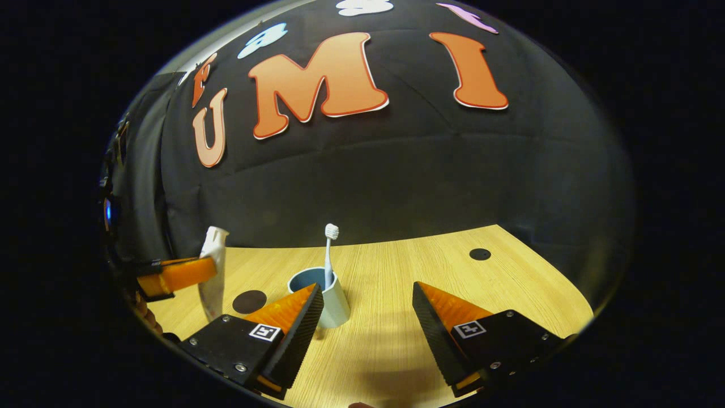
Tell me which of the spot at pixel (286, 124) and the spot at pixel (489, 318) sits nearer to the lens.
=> The spot at pixel (489, 318).
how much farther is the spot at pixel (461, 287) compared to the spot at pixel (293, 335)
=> 8.0 in.
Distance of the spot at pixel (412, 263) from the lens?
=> 15.3 in.
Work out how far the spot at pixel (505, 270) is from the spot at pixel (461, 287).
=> 4.6 in.
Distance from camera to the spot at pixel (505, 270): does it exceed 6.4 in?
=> Yes.
